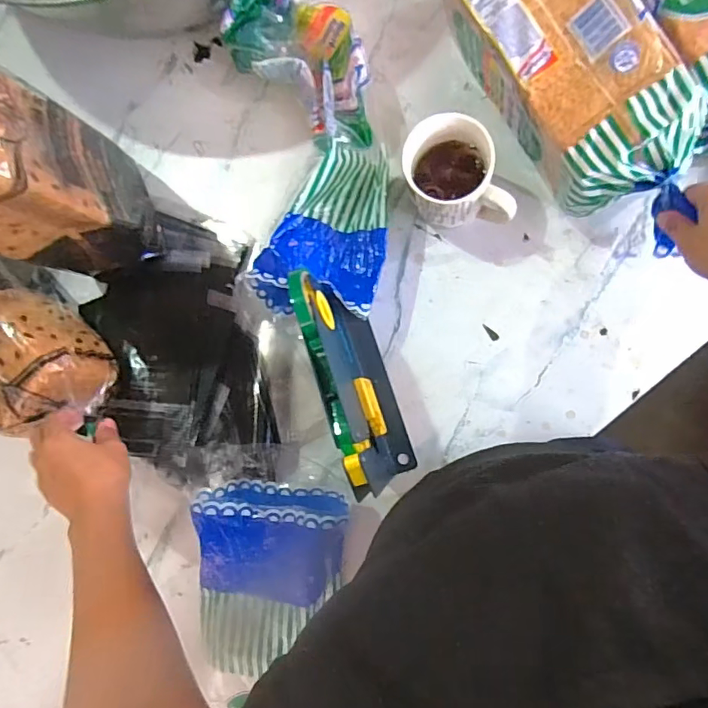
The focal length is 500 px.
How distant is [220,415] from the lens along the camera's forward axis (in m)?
0.591

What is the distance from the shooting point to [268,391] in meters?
0.578

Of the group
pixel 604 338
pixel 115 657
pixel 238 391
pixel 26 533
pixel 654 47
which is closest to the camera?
pixel 115 657

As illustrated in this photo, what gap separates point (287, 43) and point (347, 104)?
0.292 feet

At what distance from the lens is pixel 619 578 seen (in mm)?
173

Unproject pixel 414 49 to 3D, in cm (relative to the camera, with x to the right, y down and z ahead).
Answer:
(7.2, -34.1, 60.3)

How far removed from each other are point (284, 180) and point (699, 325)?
48.7cm

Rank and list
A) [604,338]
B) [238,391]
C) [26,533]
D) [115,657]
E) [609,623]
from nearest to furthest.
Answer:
[609,623] < [115,657] < [604,338] < [238,391] < [26,533]

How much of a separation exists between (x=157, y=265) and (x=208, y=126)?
18.0 centimetres

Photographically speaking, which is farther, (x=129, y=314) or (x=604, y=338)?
(x=129, y=314)

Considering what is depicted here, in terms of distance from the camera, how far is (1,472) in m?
0.654

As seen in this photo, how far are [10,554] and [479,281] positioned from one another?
68.0 cm

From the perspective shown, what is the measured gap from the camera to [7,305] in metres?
0.552

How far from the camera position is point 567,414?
517 mm

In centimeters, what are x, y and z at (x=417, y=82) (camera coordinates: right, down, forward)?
(7.6, -30.5, 60.0)

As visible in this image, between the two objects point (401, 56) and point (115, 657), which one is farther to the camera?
point (401, 56)

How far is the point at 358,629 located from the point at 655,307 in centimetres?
46.8

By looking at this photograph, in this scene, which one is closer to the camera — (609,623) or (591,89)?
(609,623)

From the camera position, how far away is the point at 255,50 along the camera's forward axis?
1.949 feet

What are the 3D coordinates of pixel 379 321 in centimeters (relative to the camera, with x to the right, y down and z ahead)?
(3.2, -3.3, 57.4)

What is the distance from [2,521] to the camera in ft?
2.139

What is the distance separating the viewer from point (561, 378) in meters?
0.523

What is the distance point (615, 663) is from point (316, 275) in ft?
1.487
